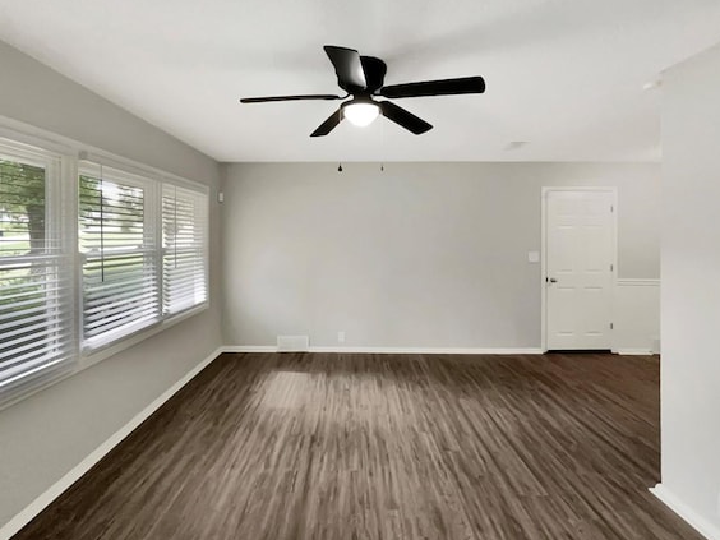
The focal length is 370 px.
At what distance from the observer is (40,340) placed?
1.98m

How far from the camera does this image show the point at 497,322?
4896 millimetres

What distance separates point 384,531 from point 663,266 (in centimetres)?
211

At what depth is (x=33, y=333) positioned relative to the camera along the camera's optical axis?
194 centimetres

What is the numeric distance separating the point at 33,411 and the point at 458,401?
3.10 meters

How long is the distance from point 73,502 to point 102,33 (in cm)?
245

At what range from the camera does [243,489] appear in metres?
2.12

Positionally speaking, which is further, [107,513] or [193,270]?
[193,270]

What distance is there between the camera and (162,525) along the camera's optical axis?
183cm

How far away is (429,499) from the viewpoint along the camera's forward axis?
207cm

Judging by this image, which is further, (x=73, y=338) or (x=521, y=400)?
(x=521, y=400)

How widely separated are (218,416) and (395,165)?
354 cm

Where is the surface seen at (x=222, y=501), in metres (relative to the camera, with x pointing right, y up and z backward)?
(-0.77, -1.29, -2.02)

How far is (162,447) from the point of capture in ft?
8.36

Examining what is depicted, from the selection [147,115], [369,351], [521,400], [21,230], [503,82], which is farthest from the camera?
[369,351]

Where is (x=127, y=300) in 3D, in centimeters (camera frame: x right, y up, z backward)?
(-177, -23, -275)

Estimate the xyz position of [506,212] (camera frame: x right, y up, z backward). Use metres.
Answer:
(1.87, 0.73, -4.88)

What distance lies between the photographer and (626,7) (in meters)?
1.65

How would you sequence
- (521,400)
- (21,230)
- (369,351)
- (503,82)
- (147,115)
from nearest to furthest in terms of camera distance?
(21,230) → (503,82) → (147,115) → (521,400) → (369,351)

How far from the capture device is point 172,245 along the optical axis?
351cm

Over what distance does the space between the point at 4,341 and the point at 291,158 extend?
3.34 m

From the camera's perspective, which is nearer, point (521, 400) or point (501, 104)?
point (501, 104)

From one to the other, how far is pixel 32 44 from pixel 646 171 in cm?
618
